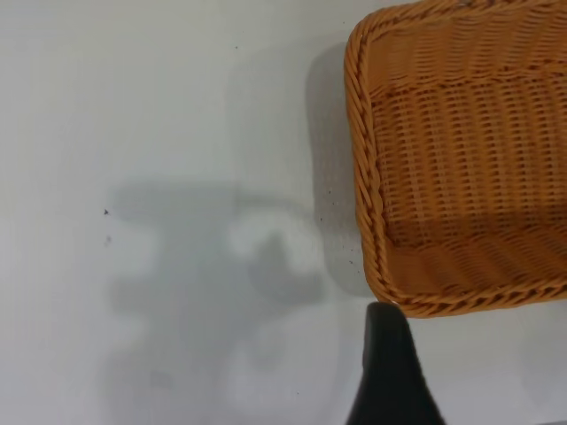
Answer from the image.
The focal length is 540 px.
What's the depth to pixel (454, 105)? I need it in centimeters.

43.3 cm

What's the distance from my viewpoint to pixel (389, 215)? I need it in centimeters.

42.5 cm

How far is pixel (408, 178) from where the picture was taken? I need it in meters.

0.425 m

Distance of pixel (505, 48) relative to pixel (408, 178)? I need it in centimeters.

11.9 cm

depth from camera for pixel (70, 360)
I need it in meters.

0.407 m

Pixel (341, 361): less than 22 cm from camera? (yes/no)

No

